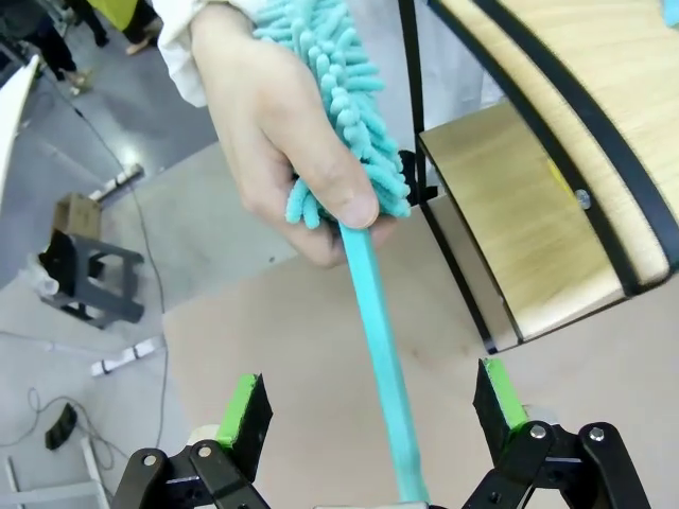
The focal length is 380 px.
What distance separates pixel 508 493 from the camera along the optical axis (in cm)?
7.1

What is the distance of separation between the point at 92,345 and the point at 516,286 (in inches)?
76.13

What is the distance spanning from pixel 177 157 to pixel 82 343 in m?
1.086

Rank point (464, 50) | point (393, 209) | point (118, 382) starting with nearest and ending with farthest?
point (393, 209), point (464, 50), point (118, 382)

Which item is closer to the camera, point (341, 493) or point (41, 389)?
point (341, 493)

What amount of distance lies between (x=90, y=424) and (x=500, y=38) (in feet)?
6.705

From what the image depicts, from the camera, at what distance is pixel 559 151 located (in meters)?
0.122

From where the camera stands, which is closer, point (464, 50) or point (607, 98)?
point (607, 98)

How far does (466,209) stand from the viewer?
0.988 ft

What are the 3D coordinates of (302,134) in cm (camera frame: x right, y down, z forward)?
(-1.7, -5.2, 15.3)

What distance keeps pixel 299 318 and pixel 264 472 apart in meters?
0.202

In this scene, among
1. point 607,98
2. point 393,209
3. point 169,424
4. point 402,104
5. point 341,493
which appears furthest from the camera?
point 169,424

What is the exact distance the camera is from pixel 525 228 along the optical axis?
28.5 centimetres

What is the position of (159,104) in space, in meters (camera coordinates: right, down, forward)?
(-1.118, -0.948, 2.019)

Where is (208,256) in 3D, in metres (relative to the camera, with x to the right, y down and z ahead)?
(-0.595, -0.021, 1.622)

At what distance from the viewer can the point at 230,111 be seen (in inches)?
6.87

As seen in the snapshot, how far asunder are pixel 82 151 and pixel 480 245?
265.3cm

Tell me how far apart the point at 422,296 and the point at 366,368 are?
10.8 centimetres

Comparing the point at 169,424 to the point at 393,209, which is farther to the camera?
the point at 169,424

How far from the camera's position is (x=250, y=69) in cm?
16.1

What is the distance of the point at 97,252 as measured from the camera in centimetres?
153.5

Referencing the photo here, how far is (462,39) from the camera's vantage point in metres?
0.152

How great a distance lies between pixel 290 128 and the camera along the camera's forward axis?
6.08 inches
